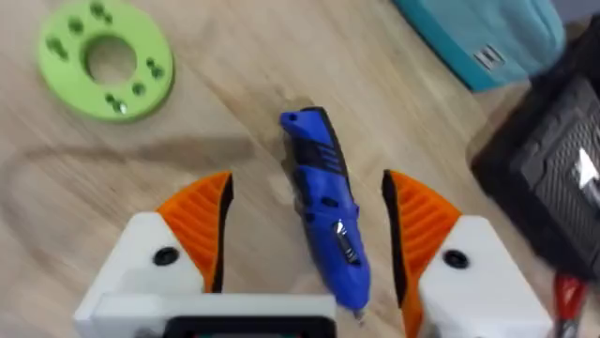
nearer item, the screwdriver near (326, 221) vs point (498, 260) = Point (498, 260)
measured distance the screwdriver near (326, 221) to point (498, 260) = 0.20 meters
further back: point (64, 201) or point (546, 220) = Point (546, 220)
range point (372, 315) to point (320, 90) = 0.26 meters
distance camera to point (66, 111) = 0.27 meters
